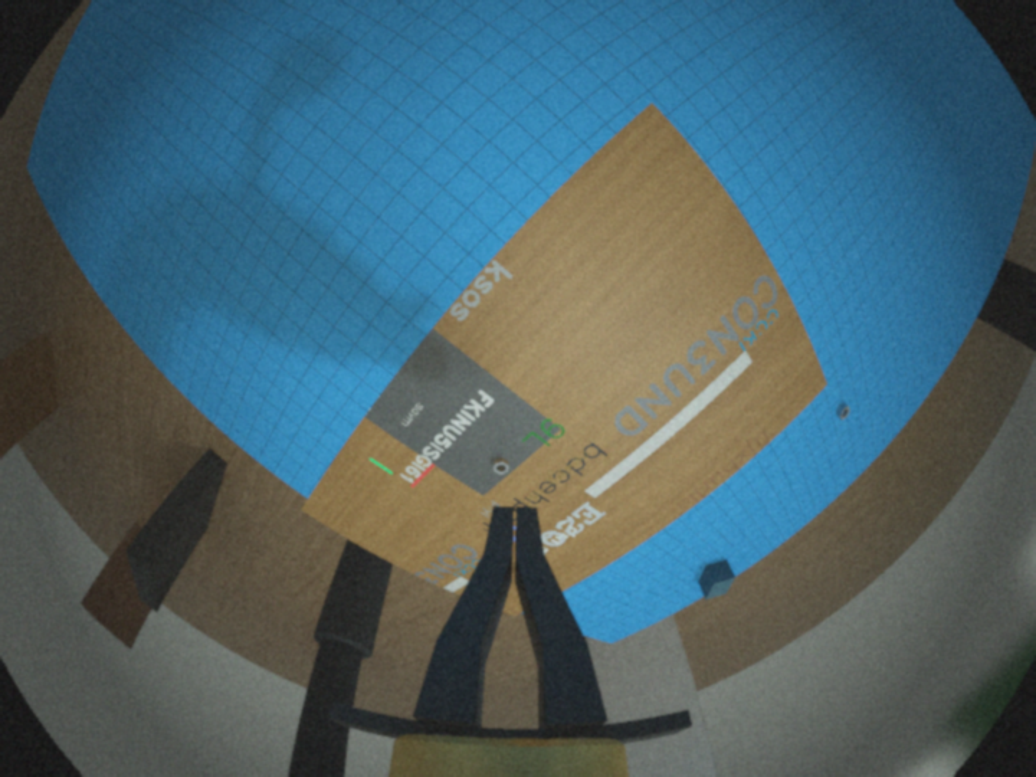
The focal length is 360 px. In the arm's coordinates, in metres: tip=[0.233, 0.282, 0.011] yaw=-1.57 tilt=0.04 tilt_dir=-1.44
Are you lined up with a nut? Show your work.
Nut: pixel (501, 462)
Spot straight below the gripper: (511, 410)
Error right in the picture ≈ -0.007 m
Error up in the picture ≈ -0.037 m
Picture right, in the arm's axes = (cos(yaw), sin(yaw)) = (cos(-1.57), sin(-1.57)) = (0.001, -1.000)
Picture up, in the arm's axes = (-sin(yaw), cos(yaw)) = (1.000, 0.001)
Move = error right × picture right + error up × picture up = -0.007 × (0.001, -1.000) + (-0.037) × (1.000, 0.001) = (-0.037, 0.007) m
Goal = tip + move = (0.233, 0.282) + (-0.037, 0.007) = (0.196, 0.289) m
Distance to move = √((-0.037)² + 0.007²) = 0.038 m
Lined up (within 0.02 m)? 0.038 ≥ 0.02, so no
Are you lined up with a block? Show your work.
Block: pixel (715, 579)
Spot straight below the gripper: (511, 410)
Error right in the picture ≈ 0.215 m
Error up in the picture ≈ -0.200 m
Picture right, in the arm's axes = (cos(yaw), sin(yaw)) = (cos(-1.57), sin(-1.57)) = (0.001, -1.000)
Picture up, in the arm's axes = (-sin(yaw), cos(yaw)) = (1.000, 0.001)
Move = error right × picture right + error up × picture up = 0.215 × (0.001, -1.000) + (-0.200) × (1.000, 0.001) = (-0.200, -0.215) m
Goal = tip + move = (0.233, 0.282) + (-0.200, -0.215) = (0.033, 0.067) m
Distance to move = √((-0.200)² + (-0.215)²) = 0.294 m
Lined up (within 0.02 m)? 0.294 ≥ 0.02, so no
